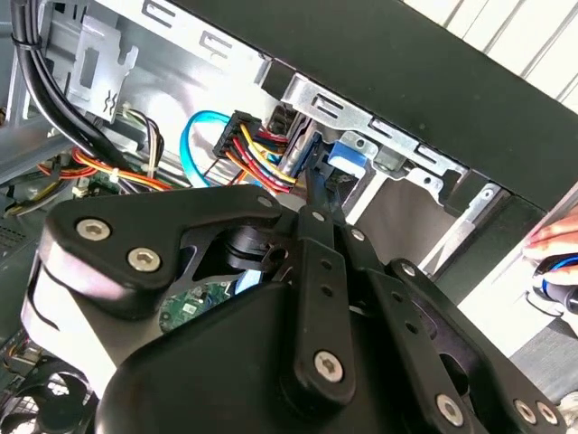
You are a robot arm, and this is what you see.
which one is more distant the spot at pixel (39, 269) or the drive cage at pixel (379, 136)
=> the drive cage at pixel (379, 136)
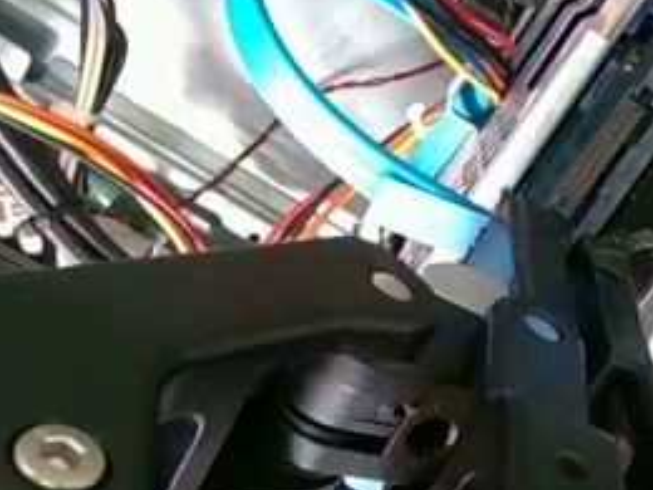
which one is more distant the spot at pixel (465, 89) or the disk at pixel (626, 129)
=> the spot at pixel (465, 89)
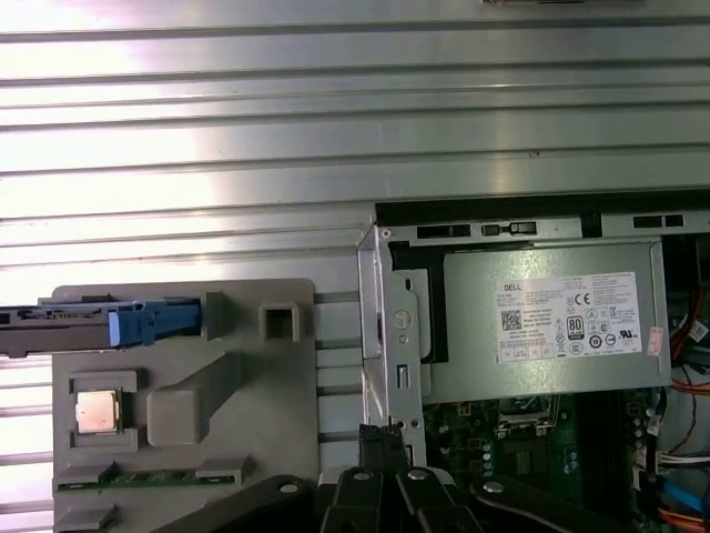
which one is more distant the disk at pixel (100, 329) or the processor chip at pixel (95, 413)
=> the processor chip
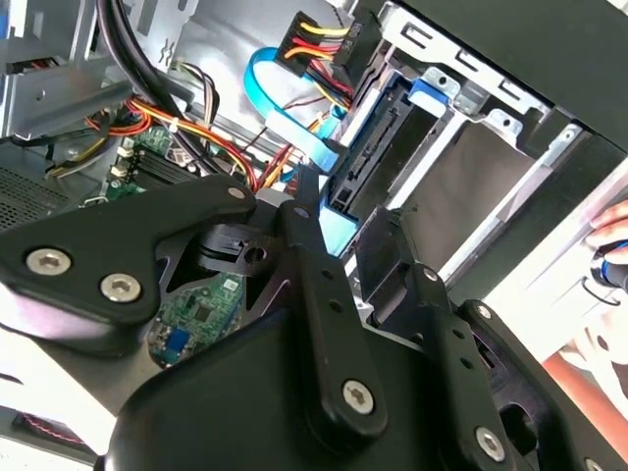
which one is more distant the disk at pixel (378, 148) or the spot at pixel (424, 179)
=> the spot at pixel (424, 179)
